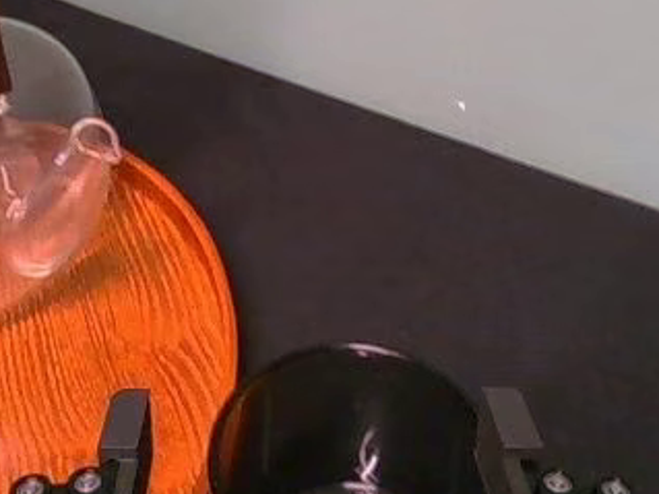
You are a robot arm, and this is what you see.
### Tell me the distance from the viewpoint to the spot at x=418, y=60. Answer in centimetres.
The camera is 40.7 centimetres from the spot at x=418, y=60.

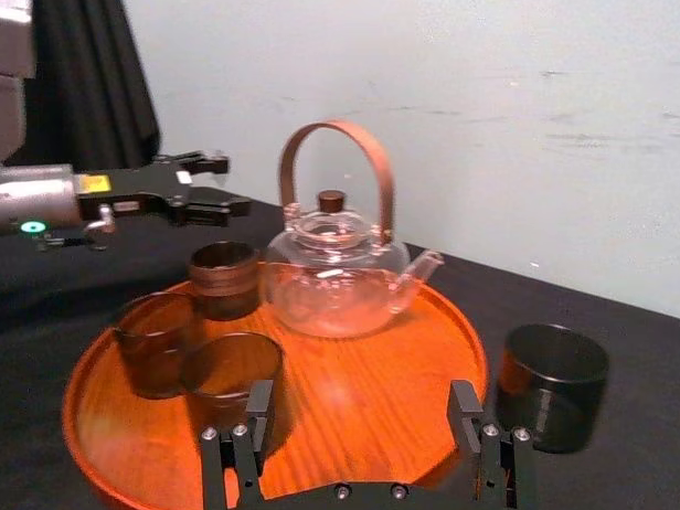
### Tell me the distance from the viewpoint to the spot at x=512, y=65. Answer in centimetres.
The camera is 46.4 centimetres from the spot at x=512, y=65.

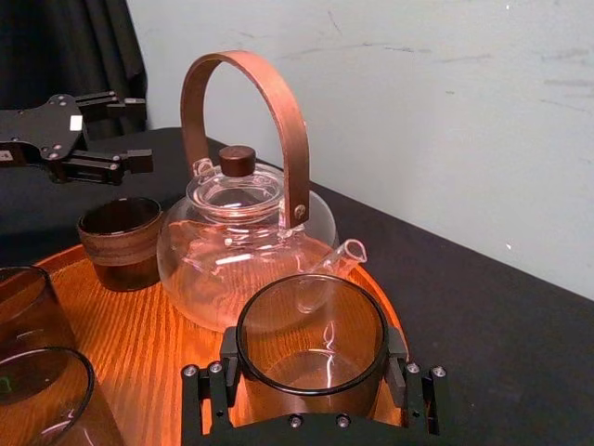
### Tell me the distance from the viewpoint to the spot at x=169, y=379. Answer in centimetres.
The camera is 24.3 centimetres from the spot at x=169, y=379.

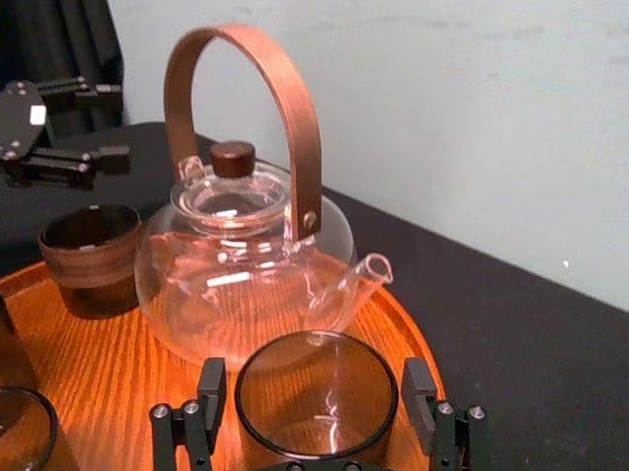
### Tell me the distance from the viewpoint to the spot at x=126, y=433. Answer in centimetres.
The camera is 23.1 centimetres from the spot at x=126, y=433.

